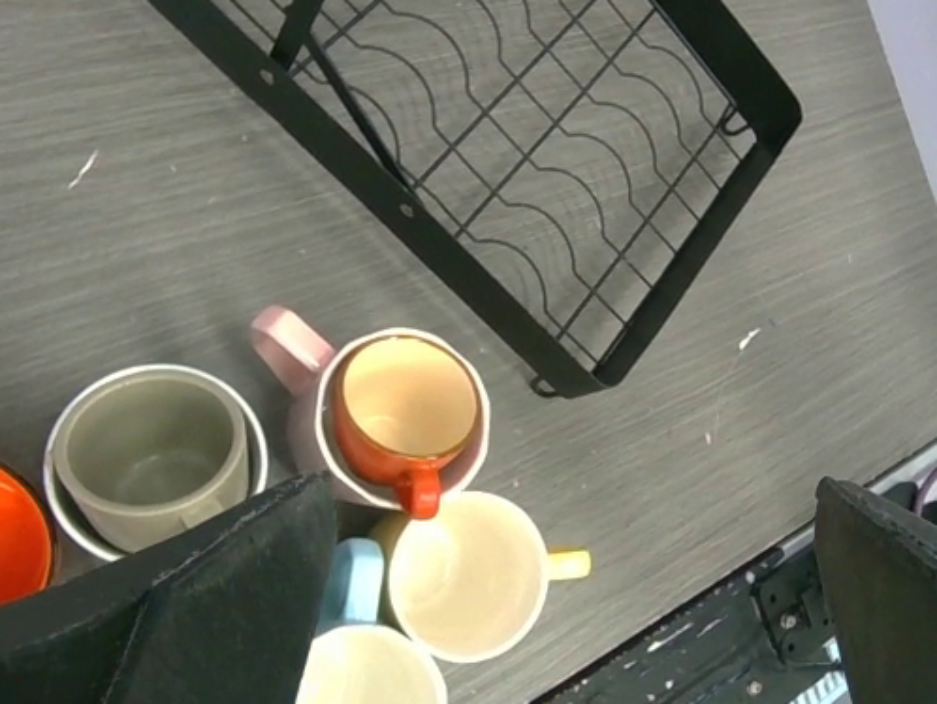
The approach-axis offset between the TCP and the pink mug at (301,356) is 165 mm.
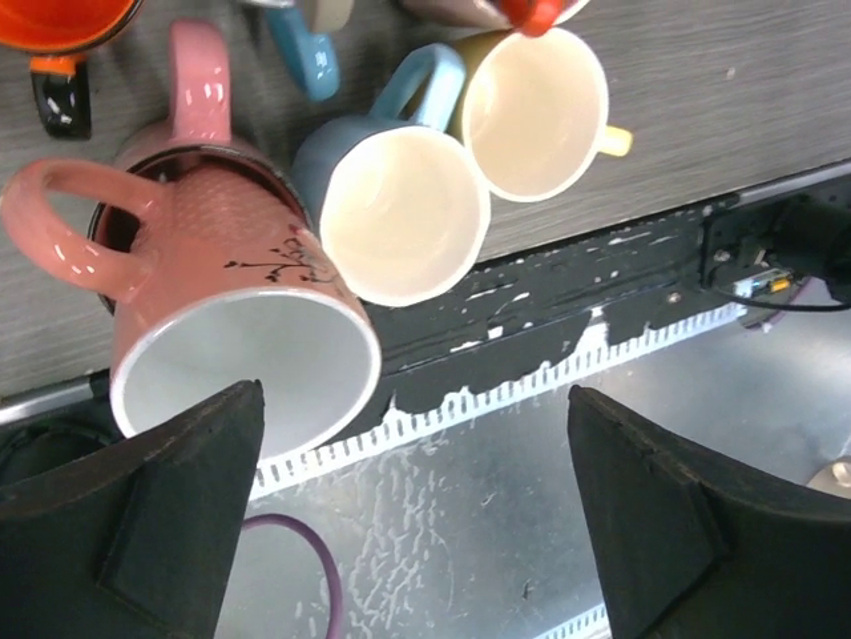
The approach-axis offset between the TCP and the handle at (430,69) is 180 mm.
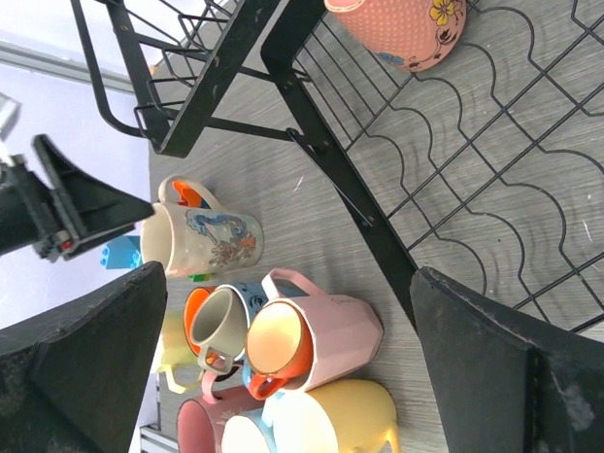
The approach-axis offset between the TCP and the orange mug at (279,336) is 77 mm.
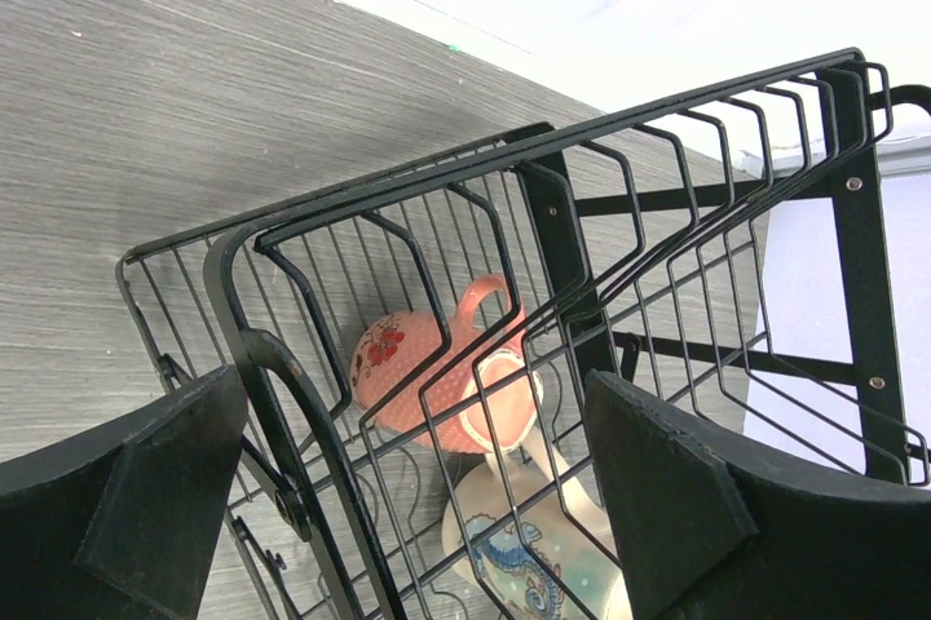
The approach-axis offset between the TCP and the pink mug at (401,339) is 120 mm.
